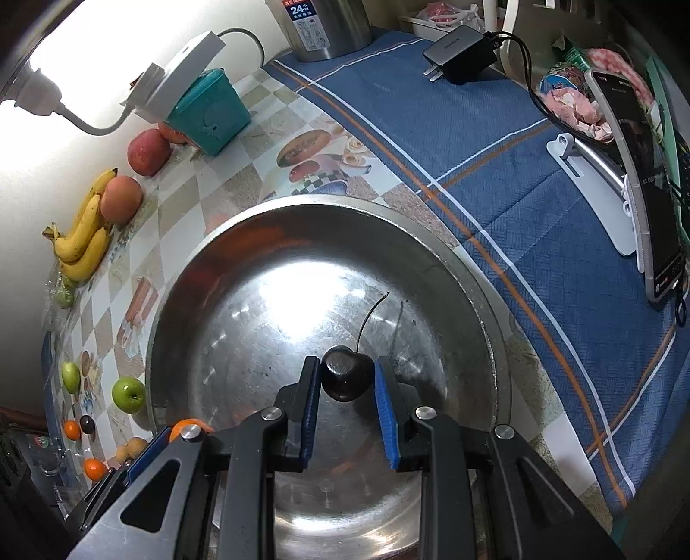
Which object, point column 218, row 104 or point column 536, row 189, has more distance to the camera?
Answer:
point column 218, row 104
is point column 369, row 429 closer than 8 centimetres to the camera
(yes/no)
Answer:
no
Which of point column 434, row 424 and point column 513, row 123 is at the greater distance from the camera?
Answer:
point column 513, row 123
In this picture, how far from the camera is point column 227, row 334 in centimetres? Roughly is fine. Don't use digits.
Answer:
eighteen centimetres
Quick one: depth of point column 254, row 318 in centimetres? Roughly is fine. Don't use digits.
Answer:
eighteen centimetres
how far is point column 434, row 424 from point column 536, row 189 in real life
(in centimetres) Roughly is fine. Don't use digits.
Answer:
eighteen centimetres
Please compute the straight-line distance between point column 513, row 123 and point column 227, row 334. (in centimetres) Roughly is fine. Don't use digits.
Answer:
thirty centimetres
